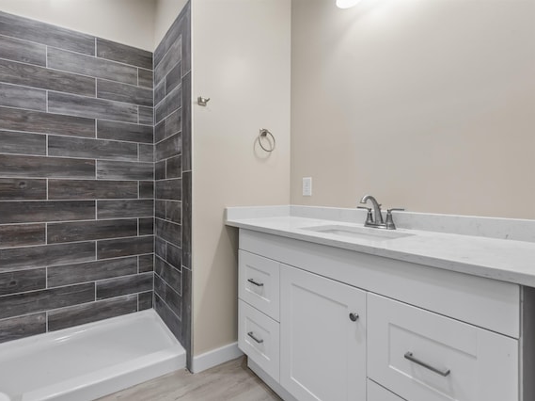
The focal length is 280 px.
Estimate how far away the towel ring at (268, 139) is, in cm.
191.9
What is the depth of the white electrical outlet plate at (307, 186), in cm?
190.6
